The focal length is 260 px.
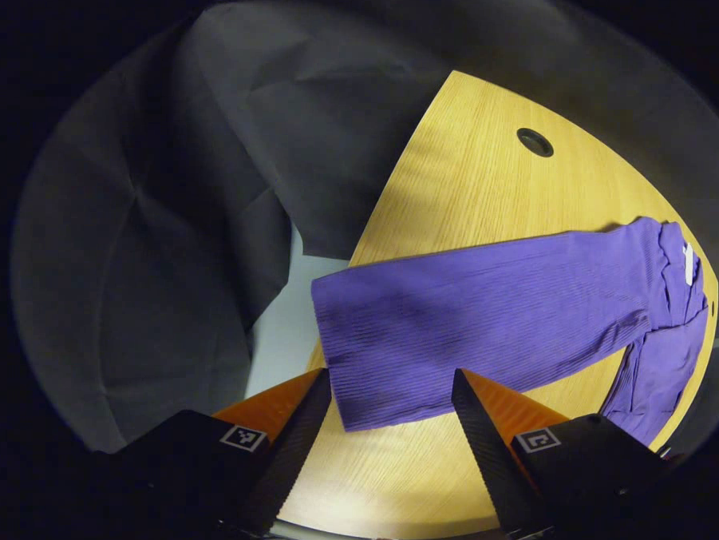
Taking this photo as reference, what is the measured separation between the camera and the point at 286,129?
381mm

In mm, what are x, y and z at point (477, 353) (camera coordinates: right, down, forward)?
(90, 74, 172)

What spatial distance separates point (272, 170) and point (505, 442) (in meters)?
0.56

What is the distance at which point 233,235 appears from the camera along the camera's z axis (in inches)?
22.06

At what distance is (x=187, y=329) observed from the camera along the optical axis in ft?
1.33

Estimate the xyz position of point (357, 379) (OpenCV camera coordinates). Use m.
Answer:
(-0.003, 0.089, 0.170)

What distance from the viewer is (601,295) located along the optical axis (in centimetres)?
17.6

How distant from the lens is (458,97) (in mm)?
233

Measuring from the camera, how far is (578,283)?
18.1 centimetres

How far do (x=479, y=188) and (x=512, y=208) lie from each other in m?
0.04

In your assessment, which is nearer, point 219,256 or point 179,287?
point 179,287

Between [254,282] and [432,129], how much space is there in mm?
667

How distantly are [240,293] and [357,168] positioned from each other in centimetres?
48.1

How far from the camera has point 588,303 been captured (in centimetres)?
17.5

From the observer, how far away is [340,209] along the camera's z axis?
614 millimetres

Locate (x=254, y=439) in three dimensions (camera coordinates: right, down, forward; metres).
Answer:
(-0.039, 0.066, 0.065)

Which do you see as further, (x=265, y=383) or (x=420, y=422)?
(x=265, y=383)

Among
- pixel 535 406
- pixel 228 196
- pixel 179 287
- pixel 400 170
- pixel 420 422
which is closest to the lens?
pixel 535 406

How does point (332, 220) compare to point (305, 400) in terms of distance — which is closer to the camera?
point (305, 400)

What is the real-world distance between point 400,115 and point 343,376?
0.45 metres

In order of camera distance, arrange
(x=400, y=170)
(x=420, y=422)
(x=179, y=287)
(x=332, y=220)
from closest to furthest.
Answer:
(x=420, y=422) → (x=400, y=170) → (x=179, y=287) → (x=332, y=220)

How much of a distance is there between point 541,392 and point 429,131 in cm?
30.8

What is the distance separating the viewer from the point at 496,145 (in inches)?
8.59
